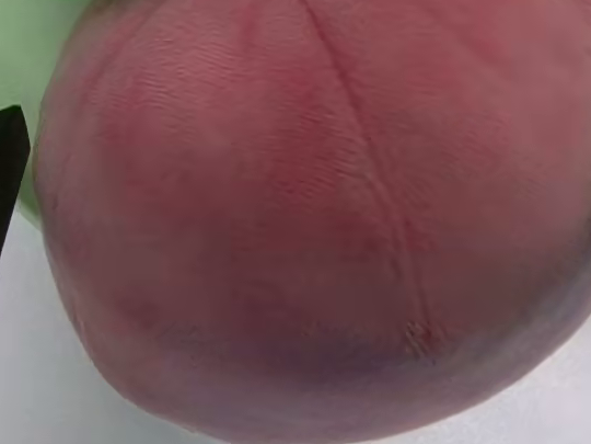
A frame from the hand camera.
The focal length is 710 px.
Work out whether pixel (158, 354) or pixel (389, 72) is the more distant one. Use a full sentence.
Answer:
Looking at pixel (158, 354) and pixel (389, 72), the one further back is pixel (158, 354).
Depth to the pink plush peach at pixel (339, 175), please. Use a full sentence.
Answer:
The estimated depth of the pink plush peach at pixel (339, 175) from the camera is 9.3 centimeters.
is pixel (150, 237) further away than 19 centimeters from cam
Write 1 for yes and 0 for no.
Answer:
0
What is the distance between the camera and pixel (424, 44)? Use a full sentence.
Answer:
The distance between the lens and pixel (424, 44) is 9.2 centimeters.
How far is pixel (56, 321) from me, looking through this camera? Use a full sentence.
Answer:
Pixel (56, 321) has a depth from the camera of 19.3 centimeters.
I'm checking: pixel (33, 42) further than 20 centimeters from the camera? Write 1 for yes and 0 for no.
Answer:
0
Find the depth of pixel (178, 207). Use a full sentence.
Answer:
The distance from the camera to pixel (178, 207) is 9.5 centimeters.
